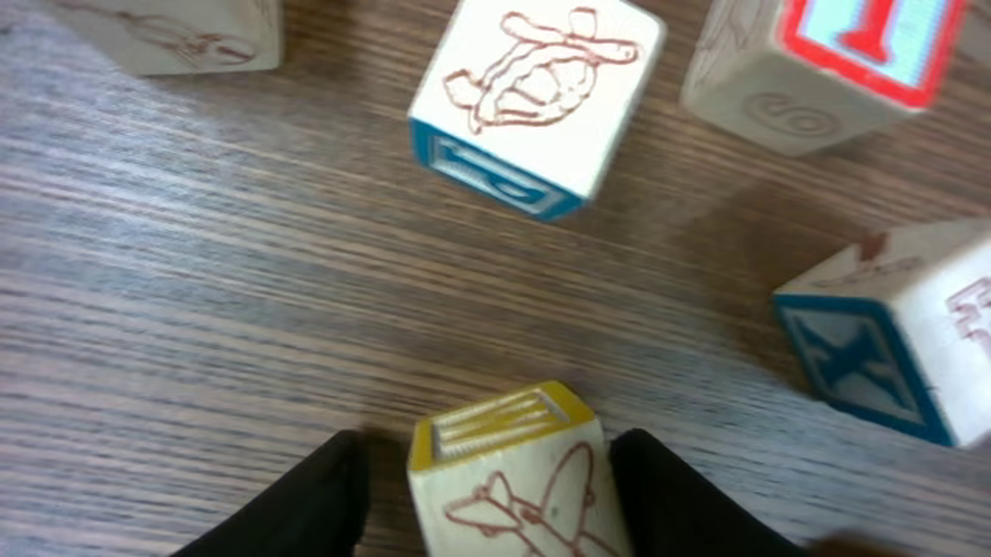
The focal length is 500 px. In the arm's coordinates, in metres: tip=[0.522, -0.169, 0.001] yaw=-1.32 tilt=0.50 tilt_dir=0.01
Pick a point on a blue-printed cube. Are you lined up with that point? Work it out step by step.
Blue-printed cube: at (534, 79)
Spot straight below the gripper: (493, 457)
Error right in the picture ≈ 0.003 m
Error up in the picture ≈ 0.062 m
Picture right, in the arm's axes = (cos(yaw), sin(yaw)) = (cos(-1.32), sin(-1.32)) = (0.248, -0.969)
Picture up, in the arm's axes = (-sin(yaw), cos(yaw)) = (0.969, 0.248)
Move = error right * picture right + error up * picture up = 0.003 * (0.248, -0.969) + 0.062 * (0.969, 0.248) = (0.061, 0.012) m
New position = tip + move = (0.522, -0.169) + (0.061, 0.012) = (0.583, -0.157) m
Distance to move = sqrt(0.061^2 + 0.012^2) = 0.062 m
Lined up (within 0.02 m)? 0.062 >= 0.02, so no
